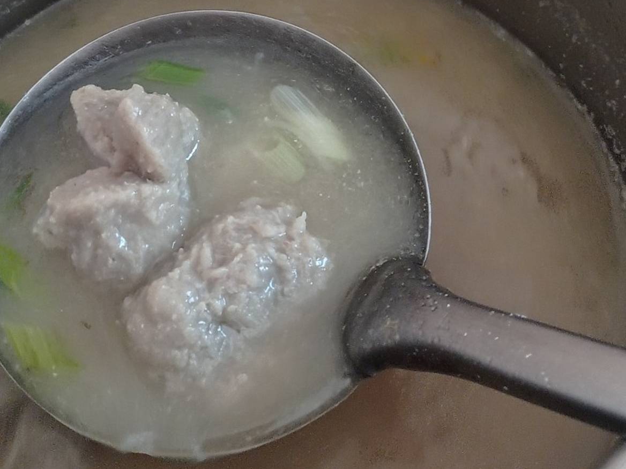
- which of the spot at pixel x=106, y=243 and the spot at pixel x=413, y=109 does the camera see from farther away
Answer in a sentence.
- Measured from the camera, the farther of the spot at pixel x=106, y=243 and the spot at pixel x=413, y=109 is the spot at pixel x=413, y=109.
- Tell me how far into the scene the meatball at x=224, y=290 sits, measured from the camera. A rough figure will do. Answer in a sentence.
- The depth at the meatball at x=224, y=290 is 18 cm.
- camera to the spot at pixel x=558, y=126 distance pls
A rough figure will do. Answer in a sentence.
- The depth at the spot at pixel x=558, y=126 is 22 cm.
